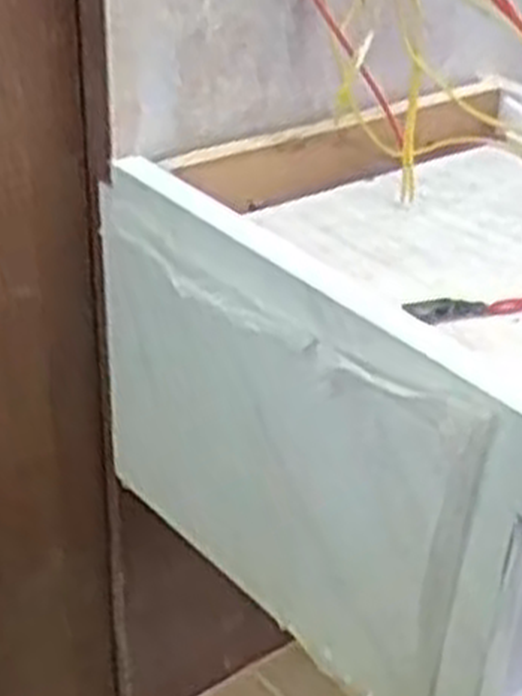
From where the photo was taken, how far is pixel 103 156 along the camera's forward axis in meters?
0.71

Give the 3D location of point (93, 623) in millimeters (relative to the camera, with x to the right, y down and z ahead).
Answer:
(-138, 227, 929)

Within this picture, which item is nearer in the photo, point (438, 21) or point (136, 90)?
point (136, 90)

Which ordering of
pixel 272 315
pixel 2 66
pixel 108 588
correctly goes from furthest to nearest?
1. pixel 108 588
2. pixel 2 66
3. pixel 272 315

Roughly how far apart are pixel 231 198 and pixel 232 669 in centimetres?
52.5

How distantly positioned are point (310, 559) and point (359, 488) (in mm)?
89

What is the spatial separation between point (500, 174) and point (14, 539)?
434 mm

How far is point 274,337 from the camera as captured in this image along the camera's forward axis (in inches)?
24.09

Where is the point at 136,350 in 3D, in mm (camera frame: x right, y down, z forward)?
(-82, 3, 757)

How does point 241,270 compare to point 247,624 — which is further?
point 247,624

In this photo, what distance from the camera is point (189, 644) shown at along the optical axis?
990 mm

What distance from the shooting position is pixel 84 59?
68.5cm

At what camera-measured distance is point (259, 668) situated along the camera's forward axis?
1.08m

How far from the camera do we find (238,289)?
619mm

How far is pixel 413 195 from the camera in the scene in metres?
0.74

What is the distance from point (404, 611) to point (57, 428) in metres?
0.31

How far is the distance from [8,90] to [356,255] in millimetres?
225

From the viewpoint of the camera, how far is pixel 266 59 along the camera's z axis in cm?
74.4

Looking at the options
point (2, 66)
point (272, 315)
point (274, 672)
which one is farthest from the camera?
point (274, 672)

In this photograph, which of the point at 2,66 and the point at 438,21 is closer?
the point at 2,66

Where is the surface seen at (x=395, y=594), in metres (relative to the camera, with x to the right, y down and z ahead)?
(0.074, 0.136, 0.614)

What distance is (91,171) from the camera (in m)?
0.71
